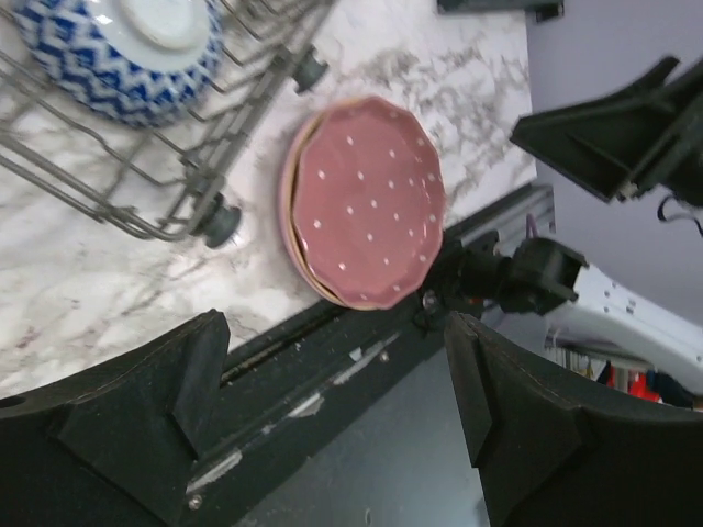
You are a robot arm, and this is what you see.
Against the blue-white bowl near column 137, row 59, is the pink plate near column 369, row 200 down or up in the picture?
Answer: down
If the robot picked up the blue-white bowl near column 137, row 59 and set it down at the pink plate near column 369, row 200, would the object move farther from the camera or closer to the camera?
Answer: farther
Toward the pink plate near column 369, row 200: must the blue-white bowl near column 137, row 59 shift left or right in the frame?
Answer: right
